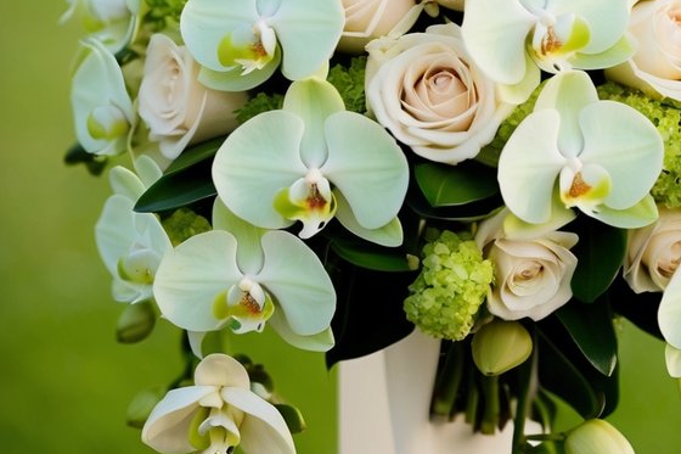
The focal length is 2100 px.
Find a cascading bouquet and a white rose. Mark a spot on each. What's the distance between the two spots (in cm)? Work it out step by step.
Cascading bouquet: at (482, 80), depth ≈ 87.8 cm
White rose: at (432, 94), depth ≈ 87.9 cm
Difference across the image ≈ 2.2 cm
Depth difference = 87.9 - 87.8 = 0.1 cm
Total distance = sqrt(difference across the image^2 + depth difference^2) = sqrt(2.2^2 + 0.1^2) = 2.2 cm
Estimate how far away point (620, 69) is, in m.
0.906
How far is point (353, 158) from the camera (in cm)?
86.6
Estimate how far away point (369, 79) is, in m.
0.886
